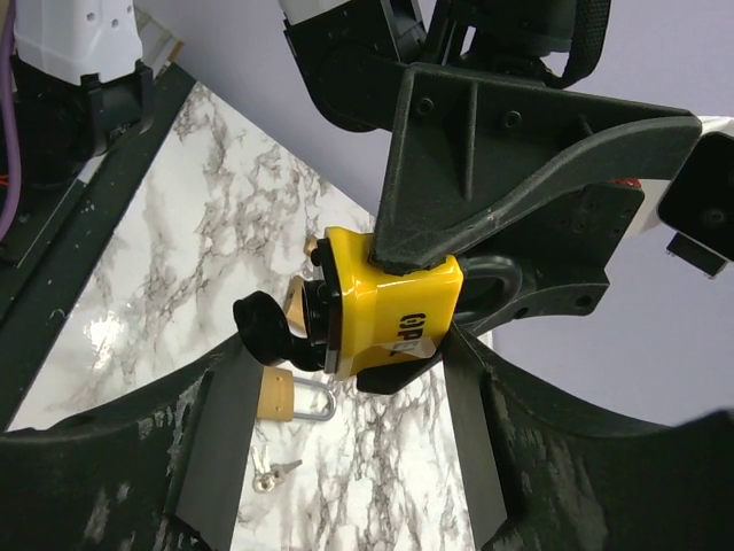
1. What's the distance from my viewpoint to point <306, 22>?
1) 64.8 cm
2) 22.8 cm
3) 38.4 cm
2
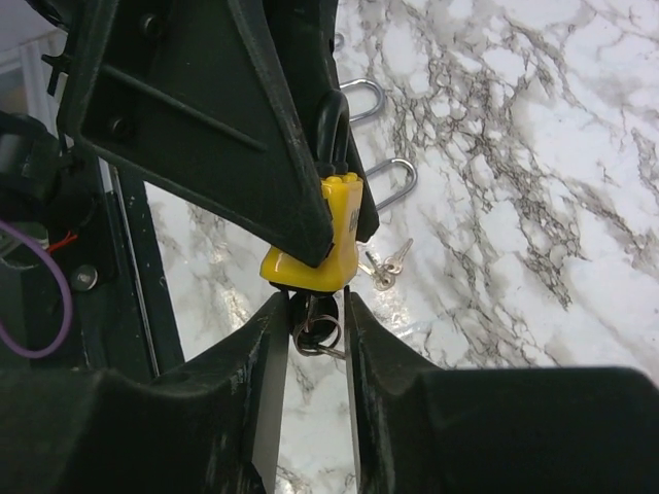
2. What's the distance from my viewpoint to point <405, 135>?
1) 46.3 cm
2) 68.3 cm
1
